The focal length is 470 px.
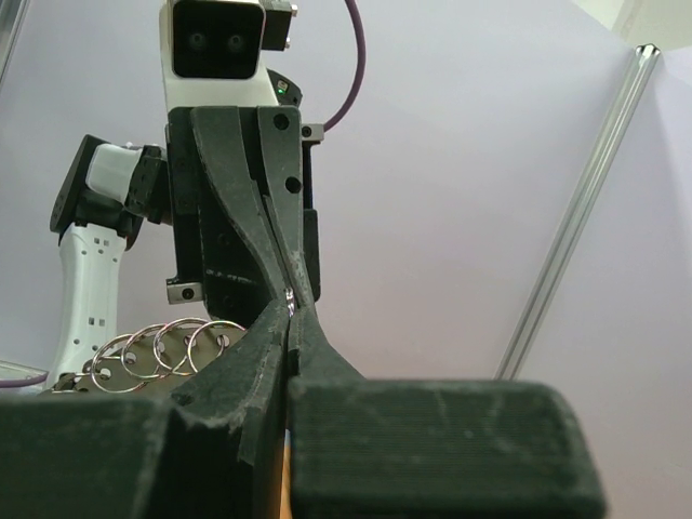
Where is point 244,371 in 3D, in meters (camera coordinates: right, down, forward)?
(-0.020, 0.022, 0.089)

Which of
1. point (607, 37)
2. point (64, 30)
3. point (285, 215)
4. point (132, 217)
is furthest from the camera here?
point (607, 37)

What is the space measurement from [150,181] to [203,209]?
154mm

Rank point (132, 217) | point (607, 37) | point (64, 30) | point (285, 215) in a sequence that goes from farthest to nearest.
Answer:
point (607, 37), point (64, 30), point (132, 217), point (285, 215)

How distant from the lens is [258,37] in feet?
0.709

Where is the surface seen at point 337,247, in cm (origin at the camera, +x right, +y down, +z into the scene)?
(-1.6, -2.2, 81.6)

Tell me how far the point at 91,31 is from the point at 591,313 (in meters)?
0.951

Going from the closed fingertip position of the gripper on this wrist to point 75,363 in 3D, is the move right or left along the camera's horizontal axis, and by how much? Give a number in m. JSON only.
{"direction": "left", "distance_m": 0.240}

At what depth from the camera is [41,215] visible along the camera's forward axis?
0.636 metres

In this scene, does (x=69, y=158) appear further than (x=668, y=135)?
No

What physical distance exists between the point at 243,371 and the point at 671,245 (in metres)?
0.917

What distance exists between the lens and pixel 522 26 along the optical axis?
867 mm

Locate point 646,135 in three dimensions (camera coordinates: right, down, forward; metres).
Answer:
(0.573, -0.237, 0.927)

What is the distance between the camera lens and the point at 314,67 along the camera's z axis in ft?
2.426

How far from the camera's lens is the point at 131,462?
0.103 feet

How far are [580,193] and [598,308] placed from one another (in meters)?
0.245

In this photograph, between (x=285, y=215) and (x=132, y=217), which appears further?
(x=132, y=217)

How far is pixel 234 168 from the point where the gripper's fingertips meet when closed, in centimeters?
8.3

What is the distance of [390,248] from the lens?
854 mm

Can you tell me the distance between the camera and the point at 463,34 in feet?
2.710

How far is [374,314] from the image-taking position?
867 mm

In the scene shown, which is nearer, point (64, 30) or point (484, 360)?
point (64, 30)

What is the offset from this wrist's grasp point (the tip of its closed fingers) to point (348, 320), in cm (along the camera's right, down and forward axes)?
(2.1, 9.5, 70.7)

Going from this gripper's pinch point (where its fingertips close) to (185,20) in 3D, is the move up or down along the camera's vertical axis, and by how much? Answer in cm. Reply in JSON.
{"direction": "up", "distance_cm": 12.4}

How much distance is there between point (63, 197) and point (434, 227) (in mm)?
613

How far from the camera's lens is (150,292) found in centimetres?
71.2

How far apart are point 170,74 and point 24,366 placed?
648 mm
